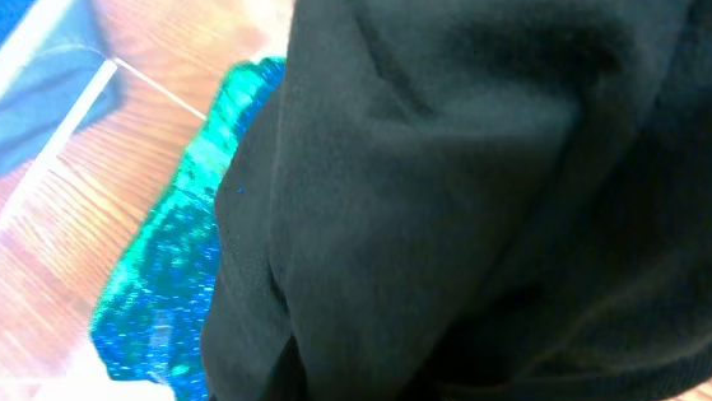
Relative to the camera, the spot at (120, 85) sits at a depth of 34.3 cm.
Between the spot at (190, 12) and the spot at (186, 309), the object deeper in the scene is the spot at (190, 12).
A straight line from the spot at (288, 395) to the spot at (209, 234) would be 17.9 cm long.
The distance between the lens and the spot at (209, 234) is 22.6 cm.
